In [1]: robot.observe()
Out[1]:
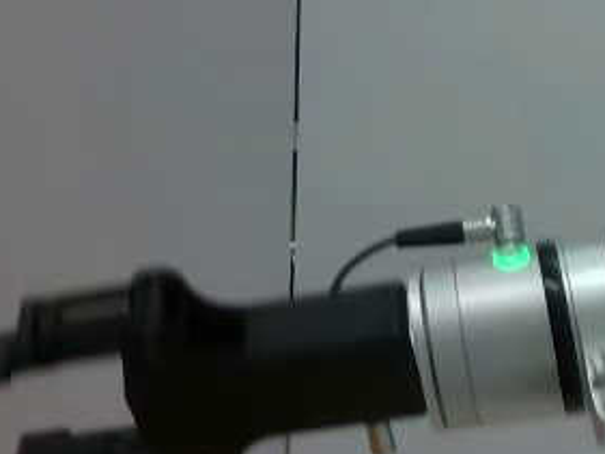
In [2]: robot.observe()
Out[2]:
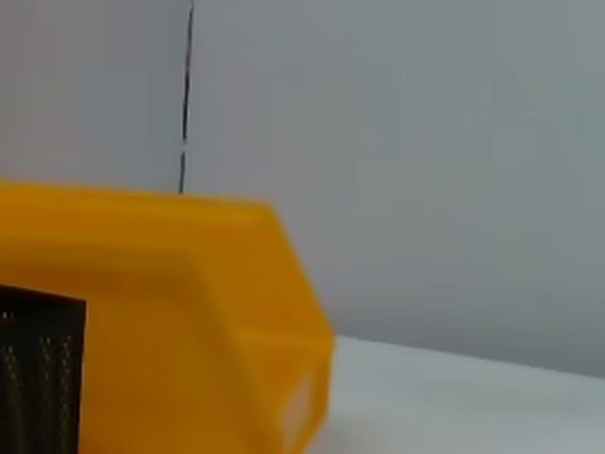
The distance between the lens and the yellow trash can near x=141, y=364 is 485 millimeters.
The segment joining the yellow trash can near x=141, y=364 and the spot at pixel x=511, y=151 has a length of 464 millimeters.
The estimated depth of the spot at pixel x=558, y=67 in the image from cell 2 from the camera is 877 millimeters.
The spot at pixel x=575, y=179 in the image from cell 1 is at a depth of 908 millimeters.
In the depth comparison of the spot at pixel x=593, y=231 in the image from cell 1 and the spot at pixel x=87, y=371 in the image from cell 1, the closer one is the spot at pixel x=87, y=371 in the image from cell 1.
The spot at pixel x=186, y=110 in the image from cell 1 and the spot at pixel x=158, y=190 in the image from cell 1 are 63 millimeters apart.
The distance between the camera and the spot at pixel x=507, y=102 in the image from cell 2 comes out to 887 millimeters.
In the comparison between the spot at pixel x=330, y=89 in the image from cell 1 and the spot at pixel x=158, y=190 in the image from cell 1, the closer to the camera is the spot at pixel x=158, y=190 in the image from cell 1.
